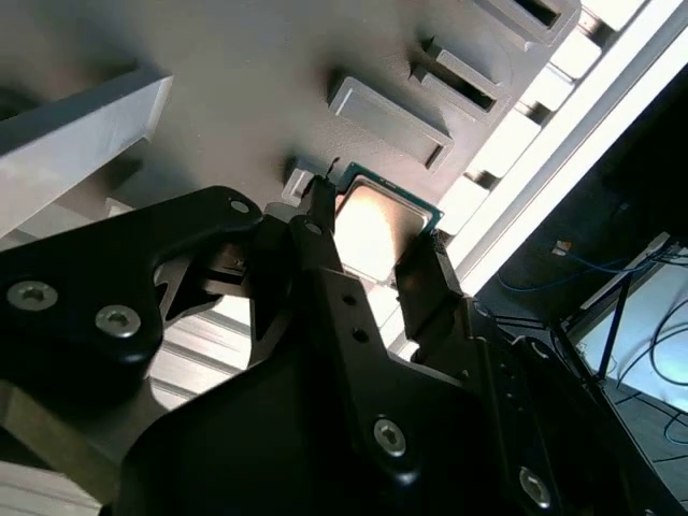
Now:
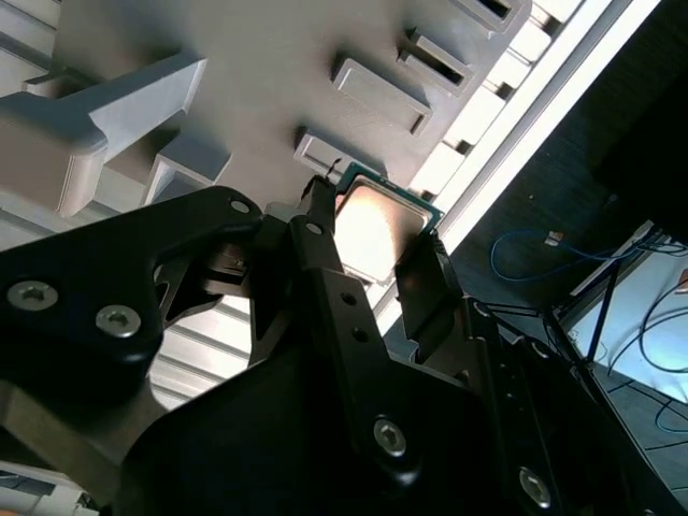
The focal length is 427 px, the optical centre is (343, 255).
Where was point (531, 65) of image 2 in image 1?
[575, 83]
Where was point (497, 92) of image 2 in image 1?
[530, 115]
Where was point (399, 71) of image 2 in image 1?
[411, 92]
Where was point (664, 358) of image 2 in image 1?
[676, 371]
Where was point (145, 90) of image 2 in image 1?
[72, 128]
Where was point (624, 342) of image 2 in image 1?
[634, 355]
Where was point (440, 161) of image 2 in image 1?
[459, 196]
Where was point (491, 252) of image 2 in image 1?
hidden
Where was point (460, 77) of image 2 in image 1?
[491, 101]
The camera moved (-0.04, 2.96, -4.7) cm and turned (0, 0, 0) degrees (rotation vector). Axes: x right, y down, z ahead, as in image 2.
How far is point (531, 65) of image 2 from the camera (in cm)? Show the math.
Same point in image 1: (575, 83)
Lens distortion: small
Without the rotation = (575, 83) rotated by (0, 0, 0) degrees = (575, 83)
Shift in x = 575 - 531 = 44 px
Pixels from centre = 575 - 343 = 232 px
Depth = (focal length * move right - pixels from centre * move ahead) / shift = (427 * (-0.04) - 232 * (-4.7)) / 44 = (-17.08 - (-1090.4)) / 44 = 1073.32 / 44 = 24.4 cm
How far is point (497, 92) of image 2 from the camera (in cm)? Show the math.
Same point in image 1: (530, 115)
Lens distortion: small
Without the rotation = (530, 115) rotated by (0, 0, 0) degrees = (530, 115)
Shift in x = 530 - 497 = 33 px
Pixels from centre = 530 - 343 = 187 px
Depth = (focal length * move right - pixels from centre * move ahead) / shift = (427 * (-0.04) - 187 * (-4.7)) / 33 = (-17.08 - (-878.9)) / 33 = 861.82 / 33 = 26.1 cm
